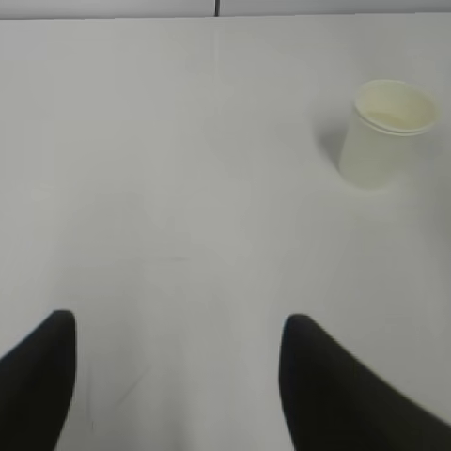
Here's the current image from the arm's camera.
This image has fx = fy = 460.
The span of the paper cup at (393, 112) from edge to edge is 0.061m.
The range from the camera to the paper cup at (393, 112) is 0.446m.
